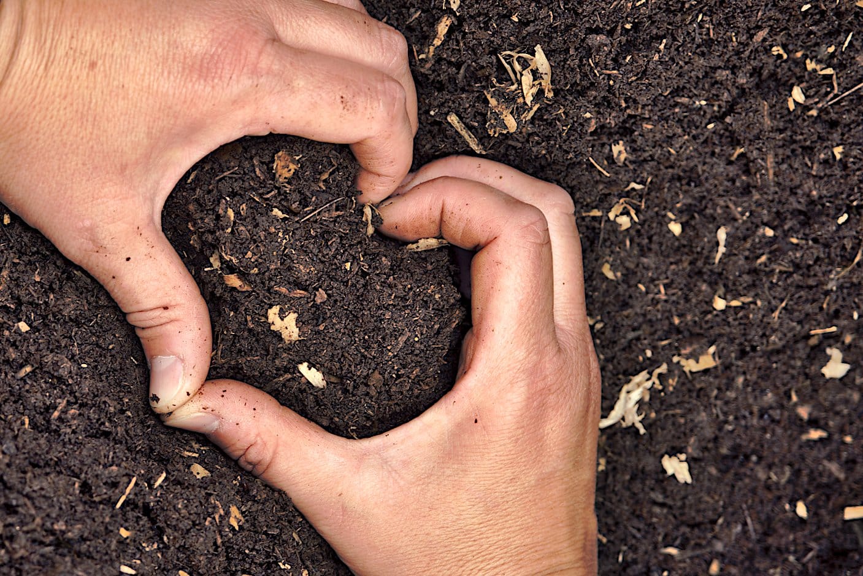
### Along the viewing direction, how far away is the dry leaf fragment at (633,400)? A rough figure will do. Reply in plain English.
It's roughly 14 inches from the lens.

